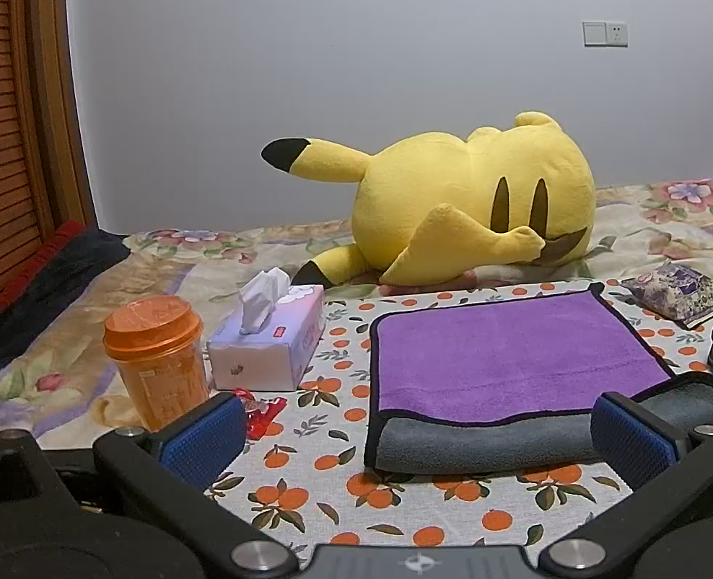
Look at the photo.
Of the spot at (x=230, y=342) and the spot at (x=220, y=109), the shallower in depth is the spot at (x=230, y=342).
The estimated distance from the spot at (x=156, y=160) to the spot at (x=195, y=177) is 0.17m.
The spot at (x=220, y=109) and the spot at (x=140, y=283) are 1.12m apart.
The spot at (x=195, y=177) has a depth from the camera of 1.89m.
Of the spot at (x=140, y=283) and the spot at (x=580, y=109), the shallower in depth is the spot at (x=140, y=283).
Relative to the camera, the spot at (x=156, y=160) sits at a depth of 1.87m.
